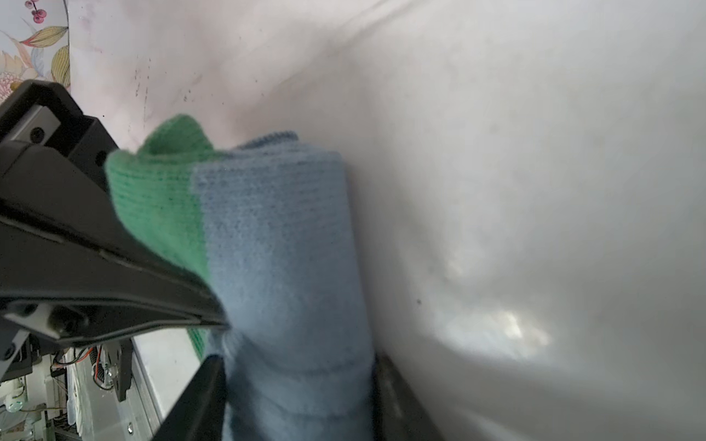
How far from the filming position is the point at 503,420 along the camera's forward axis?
0.084 meters

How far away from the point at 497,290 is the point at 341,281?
0.103ft

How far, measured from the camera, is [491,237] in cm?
7.8

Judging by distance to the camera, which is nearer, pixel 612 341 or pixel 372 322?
pixel 612 341

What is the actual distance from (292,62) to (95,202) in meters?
0.073

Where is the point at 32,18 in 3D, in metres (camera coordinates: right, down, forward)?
(-0.474, -0.277, 0.442)

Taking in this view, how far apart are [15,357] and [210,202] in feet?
0.424

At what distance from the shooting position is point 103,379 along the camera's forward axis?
0.399 metres

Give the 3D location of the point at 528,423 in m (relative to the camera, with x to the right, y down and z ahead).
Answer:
(0.031, 0.034, 0.081)

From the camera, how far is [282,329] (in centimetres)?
8.2

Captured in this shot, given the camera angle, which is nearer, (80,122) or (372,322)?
(372,322)

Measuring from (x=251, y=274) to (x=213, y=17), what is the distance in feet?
0.374

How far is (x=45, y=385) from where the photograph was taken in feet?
3.467

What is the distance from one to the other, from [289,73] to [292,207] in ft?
0.168

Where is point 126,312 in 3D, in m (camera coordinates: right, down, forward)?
(-0.081, 0.031, 0.125)

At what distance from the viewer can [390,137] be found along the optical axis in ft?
0.291

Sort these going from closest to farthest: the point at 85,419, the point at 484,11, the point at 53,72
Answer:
1. the point at 484,11
2. the point at 53,72
3. the point at 85,419

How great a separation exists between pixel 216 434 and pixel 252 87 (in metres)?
0.098

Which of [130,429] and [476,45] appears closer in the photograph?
[476,45]

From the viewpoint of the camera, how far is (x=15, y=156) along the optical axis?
0.322 ft

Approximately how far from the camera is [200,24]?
5.80 inches

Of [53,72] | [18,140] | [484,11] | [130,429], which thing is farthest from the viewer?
[53,72]

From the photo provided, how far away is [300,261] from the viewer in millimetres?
80
